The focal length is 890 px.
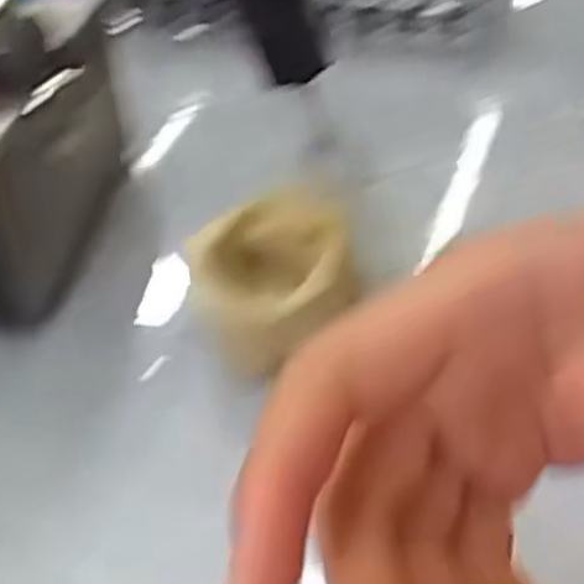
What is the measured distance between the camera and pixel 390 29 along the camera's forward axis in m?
0.469

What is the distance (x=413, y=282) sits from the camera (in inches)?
6.54

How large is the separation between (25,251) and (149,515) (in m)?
0.108

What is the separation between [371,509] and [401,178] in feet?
0.850

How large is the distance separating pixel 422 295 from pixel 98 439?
0.177 m

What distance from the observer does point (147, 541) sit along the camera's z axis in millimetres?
282

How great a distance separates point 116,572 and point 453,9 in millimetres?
333

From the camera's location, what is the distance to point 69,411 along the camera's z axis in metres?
0.313

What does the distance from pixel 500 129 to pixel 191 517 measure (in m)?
0.232

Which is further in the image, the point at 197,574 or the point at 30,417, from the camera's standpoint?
the point at 30,417

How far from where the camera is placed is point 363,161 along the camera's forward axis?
404 millimetres

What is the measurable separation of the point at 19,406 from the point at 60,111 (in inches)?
4.40

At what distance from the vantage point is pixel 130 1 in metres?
0.487

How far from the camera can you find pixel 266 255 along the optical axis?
33.4 cm

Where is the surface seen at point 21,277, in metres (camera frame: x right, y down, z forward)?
(-0.100, -0.005, 0.328)

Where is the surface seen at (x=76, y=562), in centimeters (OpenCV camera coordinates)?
(-6.6, 8.3, 27.5)

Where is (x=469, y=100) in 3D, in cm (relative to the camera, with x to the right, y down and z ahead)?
(8.8, -9.5, 44.2)

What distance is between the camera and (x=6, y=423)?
305 mm

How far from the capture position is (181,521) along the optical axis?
288mm
